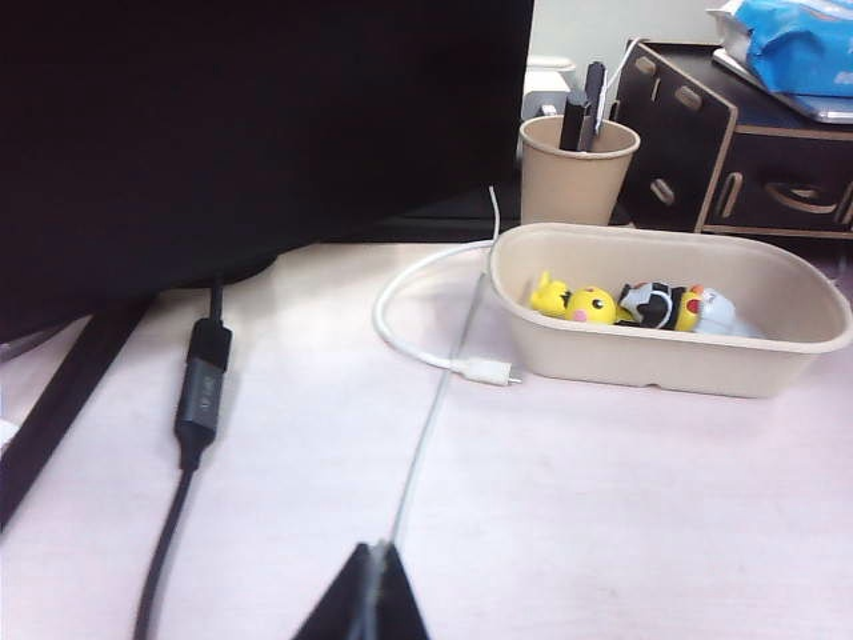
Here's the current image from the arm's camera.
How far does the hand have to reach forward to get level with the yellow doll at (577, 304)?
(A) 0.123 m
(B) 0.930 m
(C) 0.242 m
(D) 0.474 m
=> C
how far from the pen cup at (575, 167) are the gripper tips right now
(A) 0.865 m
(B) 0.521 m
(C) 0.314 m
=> C
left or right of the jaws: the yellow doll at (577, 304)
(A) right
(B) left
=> A
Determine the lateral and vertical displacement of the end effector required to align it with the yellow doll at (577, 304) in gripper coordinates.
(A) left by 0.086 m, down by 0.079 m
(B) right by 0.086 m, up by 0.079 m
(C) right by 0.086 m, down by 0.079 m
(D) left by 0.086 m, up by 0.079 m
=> C
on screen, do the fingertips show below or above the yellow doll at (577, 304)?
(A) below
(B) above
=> A
